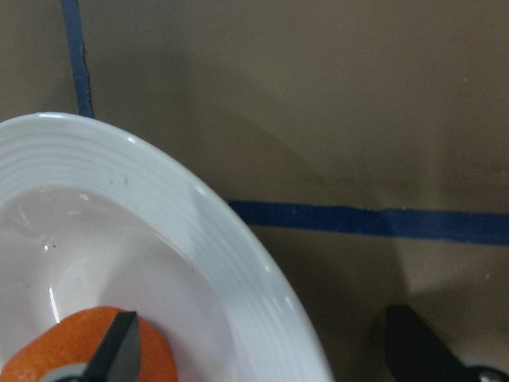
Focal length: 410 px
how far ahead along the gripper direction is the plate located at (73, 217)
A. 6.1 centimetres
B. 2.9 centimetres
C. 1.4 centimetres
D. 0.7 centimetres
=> B. 2.9 centimetres
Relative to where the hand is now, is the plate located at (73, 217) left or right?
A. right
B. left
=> B. left
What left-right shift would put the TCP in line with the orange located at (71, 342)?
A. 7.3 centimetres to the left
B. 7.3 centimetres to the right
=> A. 7.3 centimetres to the left
